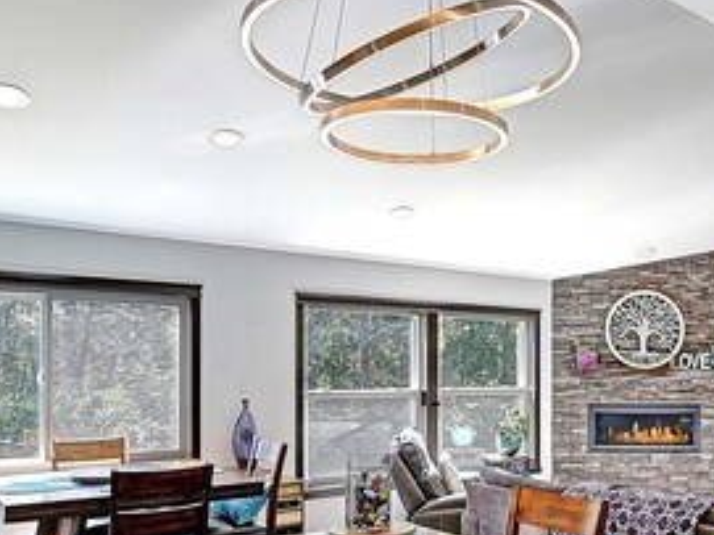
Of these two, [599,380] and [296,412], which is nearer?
[296,412]

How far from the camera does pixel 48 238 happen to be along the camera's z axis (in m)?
5.51

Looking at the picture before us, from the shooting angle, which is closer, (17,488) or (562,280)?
(17,488)

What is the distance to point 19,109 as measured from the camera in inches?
154

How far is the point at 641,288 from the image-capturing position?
24.7 feet

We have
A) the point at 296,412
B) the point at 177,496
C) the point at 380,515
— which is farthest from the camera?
the point at 296,412

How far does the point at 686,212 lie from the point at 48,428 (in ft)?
15.6

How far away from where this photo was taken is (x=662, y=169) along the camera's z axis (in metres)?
5.22

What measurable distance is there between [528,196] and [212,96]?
2404 millimetres

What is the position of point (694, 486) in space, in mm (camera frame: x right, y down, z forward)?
(3180, 2051, 6998)

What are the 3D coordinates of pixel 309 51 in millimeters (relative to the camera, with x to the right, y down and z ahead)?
(-164, -868, 3540)

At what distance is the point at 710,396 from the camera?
276 inches

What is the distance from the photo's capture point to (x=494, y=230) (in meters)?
6.15

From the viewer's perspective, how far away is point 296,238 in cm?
603

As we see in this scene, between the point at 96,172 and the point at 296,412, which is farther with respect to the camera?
the point at 296,412

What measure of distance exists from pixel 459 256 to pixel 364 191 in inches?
71.6

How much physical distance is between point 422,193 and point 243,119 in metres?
1.51

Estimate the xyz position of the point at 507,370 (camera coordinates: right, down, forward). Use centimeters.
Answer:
(148, 101, 770)

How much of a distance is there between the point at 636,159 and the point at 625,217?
1.14m

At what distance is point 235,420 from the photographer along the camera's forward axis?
5.95 meters

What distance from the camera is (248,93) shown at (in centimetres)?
390

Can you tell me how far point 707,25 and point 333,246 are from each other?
3.33 metres

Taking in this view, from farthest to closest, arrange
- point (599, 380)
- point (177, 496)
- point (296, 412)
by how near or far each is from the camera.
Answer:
point (599, 380)
point (296, 412)
point (177, 496)
